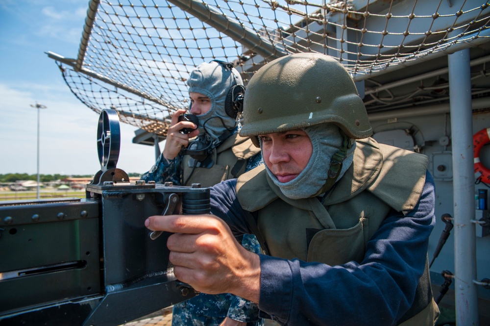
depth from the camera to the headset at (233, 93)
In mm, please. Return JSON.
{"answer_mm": 1289}

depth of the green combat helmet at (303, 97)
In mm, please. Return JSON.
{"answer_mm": 816}

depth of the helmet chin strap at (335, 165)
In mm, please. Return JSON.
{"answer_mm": 814}

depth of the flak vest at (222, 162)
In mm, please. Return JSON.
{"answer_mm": 1251}

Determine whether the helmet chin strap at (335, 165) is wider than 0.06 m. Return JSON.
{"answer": false}

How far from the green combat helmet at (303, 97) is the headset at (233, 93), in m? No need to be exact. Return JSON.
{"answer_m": 0.51}

